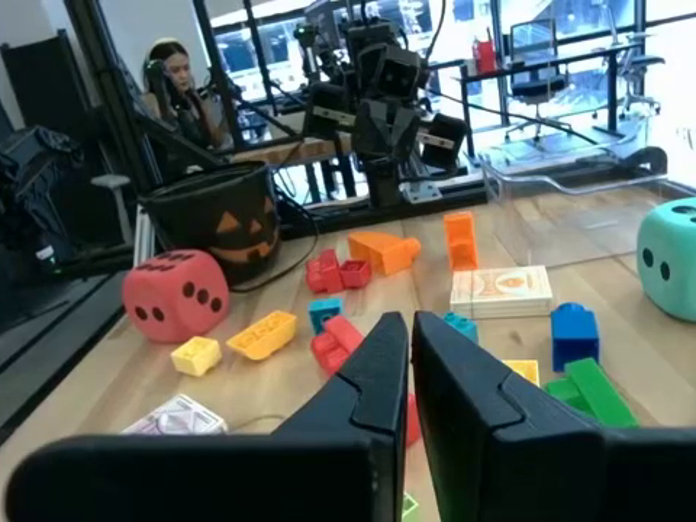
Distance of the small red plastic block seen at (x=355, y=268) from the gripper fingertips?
Distance is 44.1 centimetres.
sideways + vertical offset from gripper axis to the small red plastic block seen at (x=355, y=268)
Shift 3.0 centimetres left and 15.0 centimetres down.
